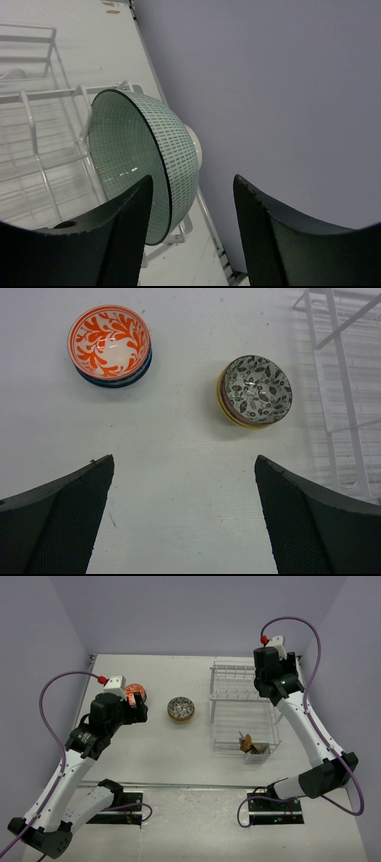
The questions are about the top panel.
1. The surface at (86, 179) or the pale teal bowl at (143, 154): which one is nearer the camera?
pale teal bowl at (143, 154)
2. Depth to the white dish rack at (35, 125), please. [inches]
15.0
3. How much distance lies between the surface at (360, 54) and the surface at (41, 47), point to point? [inches]
19.8
